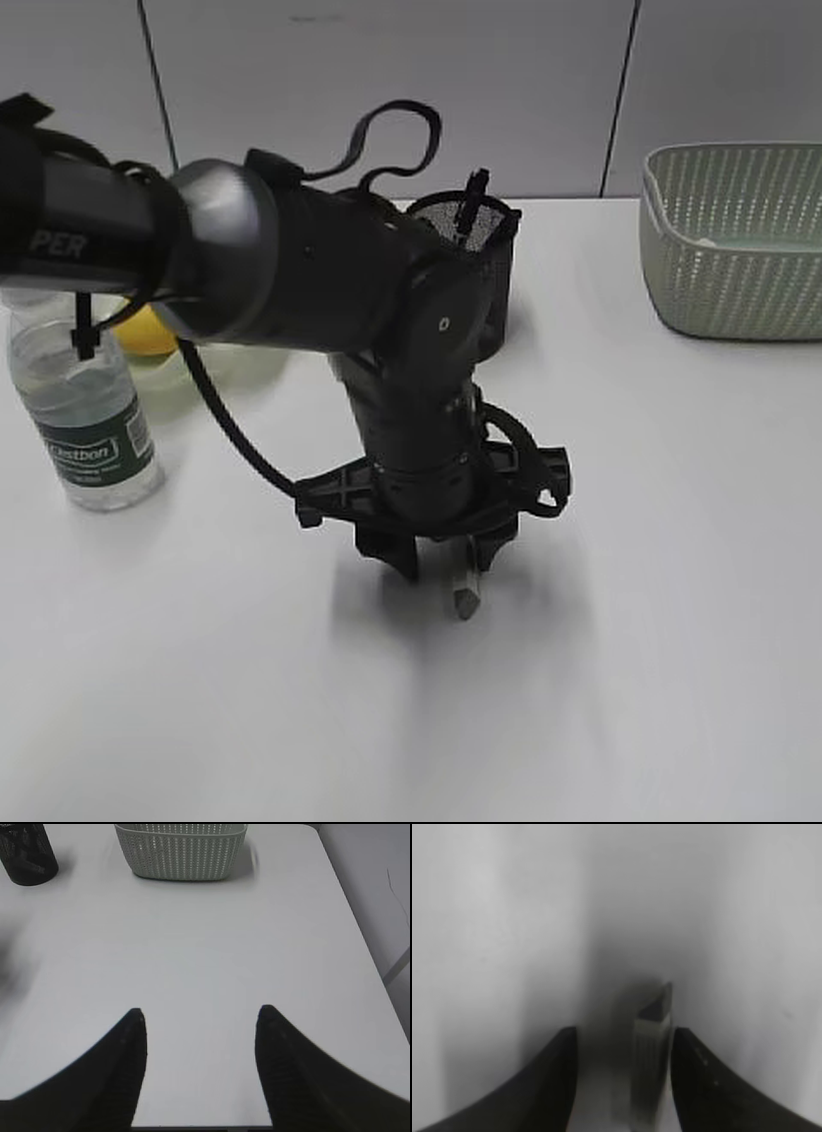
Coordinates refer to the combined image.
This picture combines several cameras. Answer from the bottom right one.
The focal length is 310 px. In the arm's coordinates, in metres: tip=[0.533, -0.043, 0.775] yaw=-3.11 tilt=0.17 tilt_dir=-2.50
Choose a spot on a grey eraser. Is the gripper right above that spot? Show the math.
Grey eraser: pixel (652, 1055)
Spot straight below the gripper: (622, 1049)
Error right in the image ≈ 0.007 m
Error up in the image ≈ 0.006 m
Image right, in the arm's axes = (cos(yaw), sin(yaw)) = (cos(-3.11), sin(-3.11)) = (-1.000, -0.032)
Image up, in the arm's axes = (-sin(yaw), cos(yaw)) = (0.032, -1.000)
Move = error right × image right + error up × image up = 0.007 × (-1.000, -0.032) + 0.006 × (0.032, -1.000) = (-0.007, -0.006) m
New position = tip + move = (0.533, -0.043) + (-0.007, -0.006) = (0.526, -0.049) m
Distance to move = √((-0.007)² + (-0.006)²) = 0.009 m
Lined up (within 0.02 m)? 0.009 < 0.02, so yes
